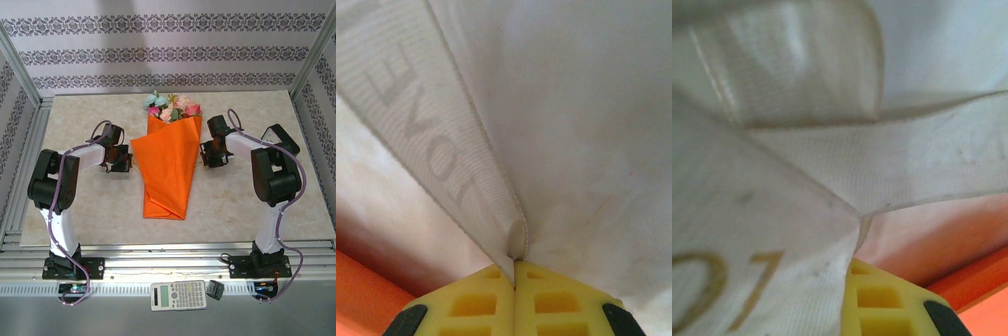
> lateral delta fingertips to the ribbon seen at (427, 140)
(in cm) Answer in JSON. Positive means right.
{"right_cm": -1.8}
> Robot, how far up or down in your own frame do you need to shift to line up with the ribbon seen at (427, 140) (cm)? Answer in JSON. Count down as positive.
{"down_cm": -5.3}
